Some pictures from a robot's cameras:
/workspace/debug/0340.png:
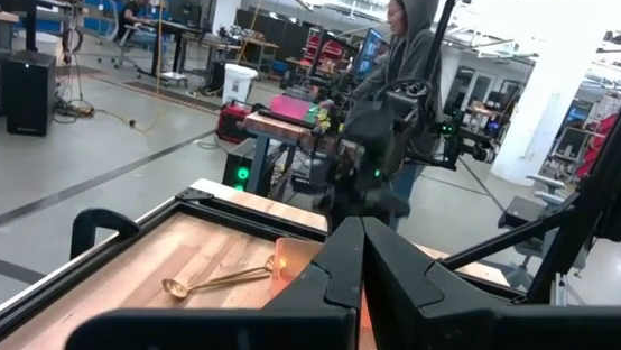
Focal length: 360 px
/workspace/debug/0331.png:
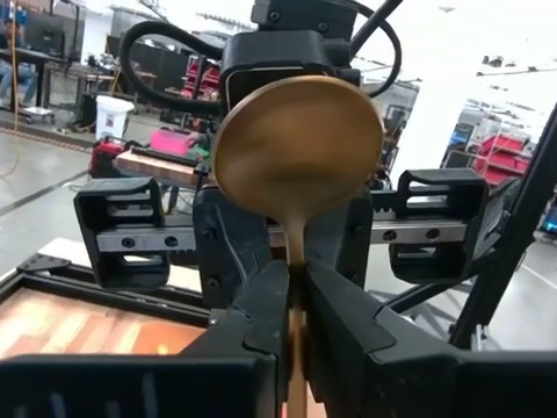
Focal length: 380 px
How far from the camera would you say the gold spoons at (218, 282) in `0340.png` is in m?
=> Roughly 0.58 m.
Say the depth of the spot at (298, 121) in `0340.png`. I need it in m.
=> 1.89 m.
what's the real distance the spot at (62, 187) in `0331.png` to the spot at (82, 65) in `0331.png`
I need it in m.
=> Close to 2.21 m.
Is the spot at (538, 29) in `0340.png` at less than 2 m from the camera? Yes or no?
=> No
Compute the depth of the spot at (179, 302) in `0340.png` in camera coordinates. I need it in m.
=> Approximately 0.52 m.
